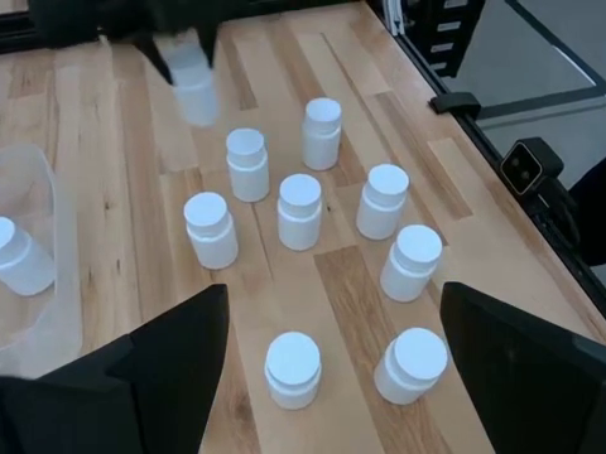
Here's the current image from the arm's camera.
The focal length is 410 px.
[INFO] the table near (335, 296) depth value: 372 millimeters
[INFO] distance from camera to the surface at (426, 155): 477 millimeters
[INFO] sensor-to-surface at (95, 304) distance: 363 millimeters
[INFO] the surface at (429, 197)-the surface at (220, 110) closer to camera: the surface at (429, 197)
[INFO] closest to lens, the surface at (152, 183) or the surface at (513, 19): the surface at (152, 183)
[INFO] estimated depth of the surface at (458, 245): 407 millimeters
